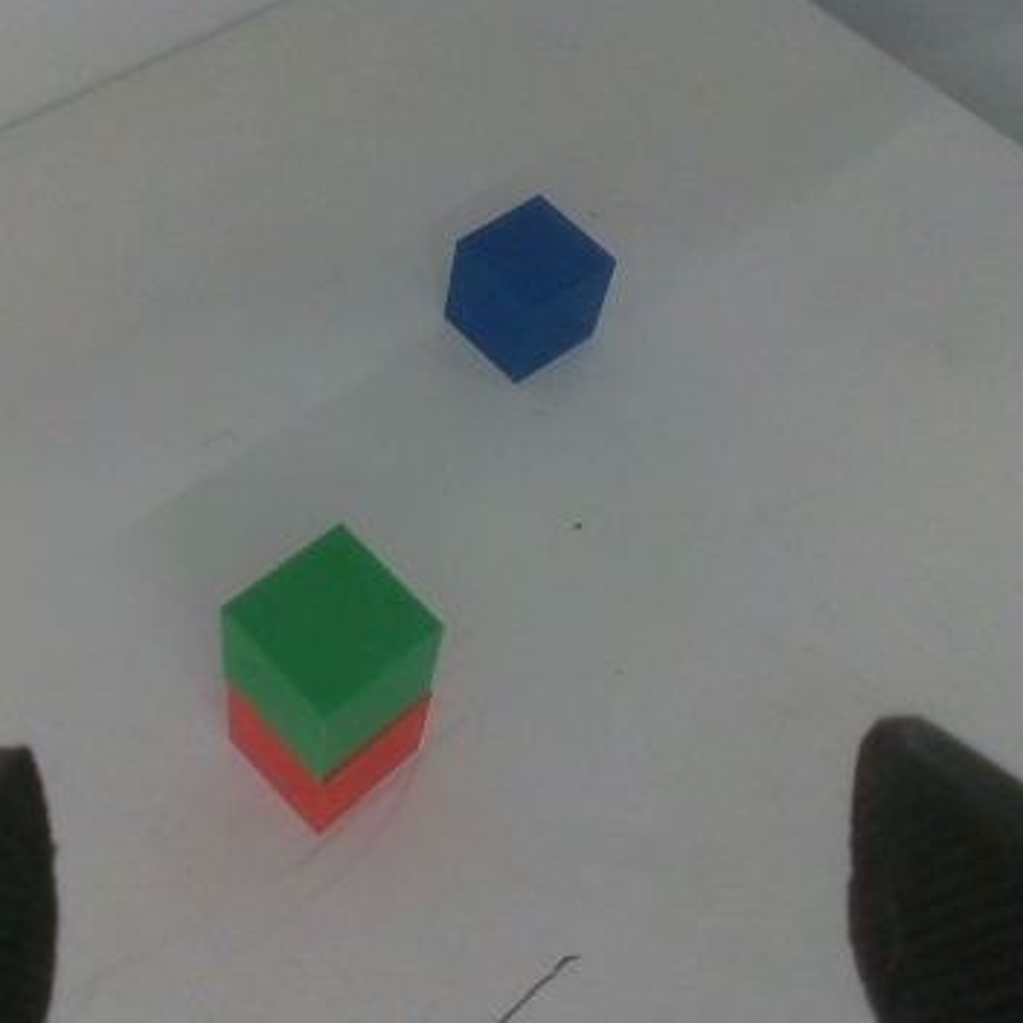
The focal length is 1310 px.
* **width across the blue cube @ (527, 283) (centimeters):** 7.2
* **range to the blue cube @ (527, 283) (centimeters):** 57.2
